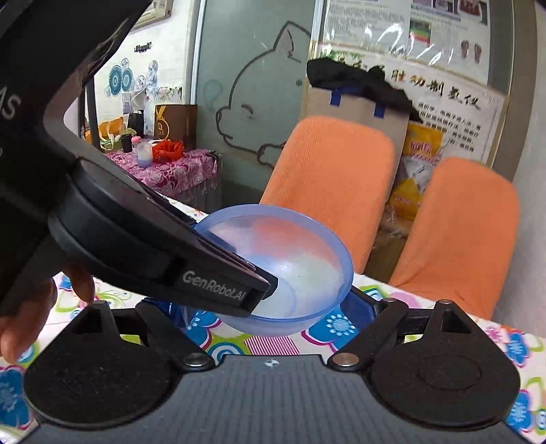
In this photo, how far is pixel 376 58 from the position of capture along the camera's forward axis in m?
0.90

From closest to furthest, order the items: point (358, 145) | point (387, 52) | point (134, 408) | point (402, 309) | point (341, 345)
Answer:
point (134, 408), point (402, 309), point (341, 345), point (358, 145), point (387, 52)

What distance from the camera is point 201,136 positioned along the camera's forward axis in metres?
1.59

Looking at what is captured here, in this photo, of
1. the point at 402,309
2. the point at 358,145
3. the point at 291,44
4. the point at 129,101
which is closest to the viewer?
the point at 402,309

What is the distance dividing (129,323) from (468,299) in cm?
87.2

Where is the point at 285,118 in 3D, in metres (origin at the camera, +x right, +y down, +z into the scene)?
(0.068, -0.563, 1.286)

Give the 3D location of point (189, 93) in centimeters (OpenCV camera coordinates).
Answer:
(-55.8, -87.1, 149.1)

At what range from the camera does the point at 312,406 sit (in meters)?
0.04

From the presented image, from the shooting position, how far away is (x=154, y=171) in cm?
119.7

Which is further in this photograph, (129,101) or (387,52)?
(129,101)

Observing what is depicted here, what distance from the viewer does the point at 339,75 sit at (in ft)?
2.86

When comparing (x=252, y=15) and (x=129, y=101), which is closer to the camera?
(x=252, y=15)

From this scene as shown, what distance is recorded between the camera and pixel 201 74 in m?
1.40

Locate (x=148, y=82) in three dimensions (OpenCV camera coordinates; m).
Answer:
(-0.999, -1.131, 1.642)

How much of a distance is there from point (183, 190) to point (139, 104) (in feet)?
3.77

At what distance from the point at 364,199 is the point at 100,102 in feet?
9.26

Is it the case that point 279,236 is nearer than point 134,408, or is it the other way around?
point 134,408

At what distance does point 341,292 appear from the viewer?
127 millimetres

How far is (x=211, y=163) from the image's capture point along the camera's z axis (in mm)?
1418

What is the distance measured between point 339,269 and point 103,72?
297.6 cm

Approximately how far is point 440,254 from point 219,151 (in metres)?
1.38

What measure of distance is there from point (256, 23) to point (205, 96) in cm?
57.5

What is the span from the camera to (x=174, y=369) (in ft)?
0.18
